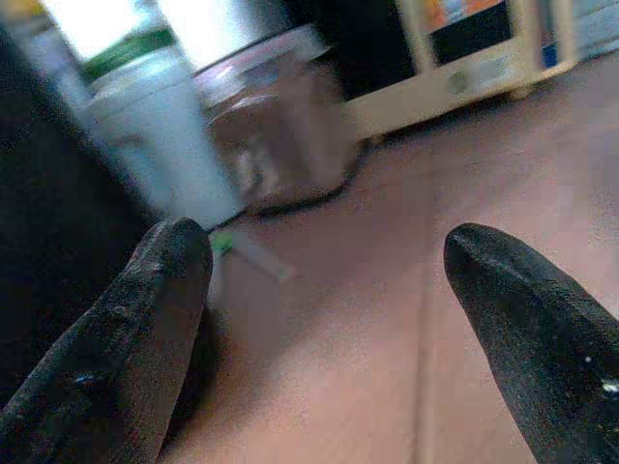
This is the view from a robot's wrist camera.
Q: How far does the camera sit from pixel (294,275) (centimetres)? Just the number.
A: 27.4
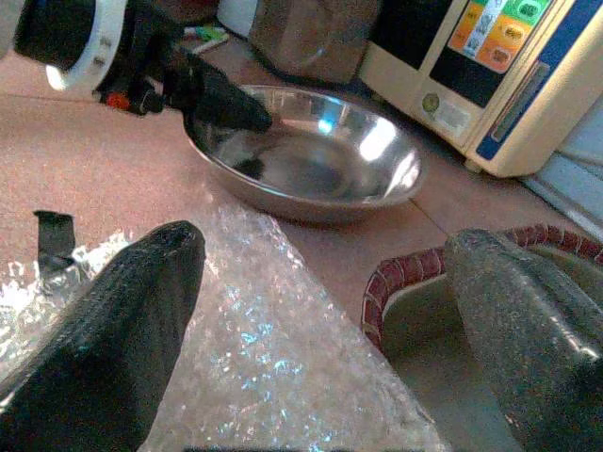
Q: How far does the camera sit from pixel (254,270) (centimetres)? Just the number.
A: 14.9
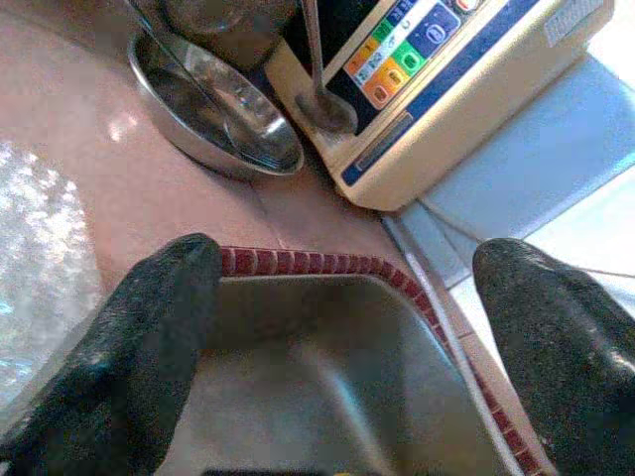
Q: How far does the camera sit from pixel (46,127) (centimetres)? Just the number.
A: 22.3
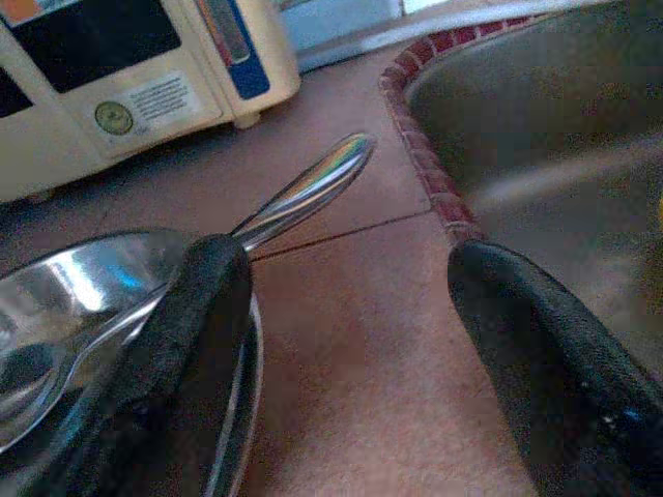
Q: How far does the camera sit from pixel (426,342) (centimetres)? Just the number.
A: 12.6
